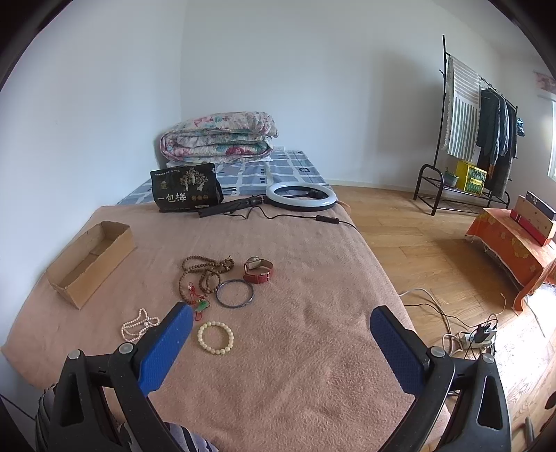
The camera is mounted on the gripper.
Q: Report the depth value at the pink blanket near x=295, y=365. I need it in m.
A: 0.271 m
Q: What is the distance between the camera and the surface at x=260, y=328 in m?
A: 0.326 m
Q: For this photo, is the surface at x=243, y=303 or the surface at x=349, y=67 closer to the camera?
A: the surface at x=243, y=303
Q: The surface at x=291, y=176 and the surface at x=385, y=81: distance in m?
A: 1.427 m
Q: The surface at x=385, y=81 is how far from the camera in m?
A: 1.323 m
Q: Quick check: how far is the surface at x=260, y=328 from the pink blanket near x=295, y=365 in m?
A: 0.086 m
Q: Checking: how far is the surface at x=291, y=176 from my camera right now in m?
A: 1.051 m
Q: Depth reading at the surface at x=445, y=243 in m?
A: 1.126 m
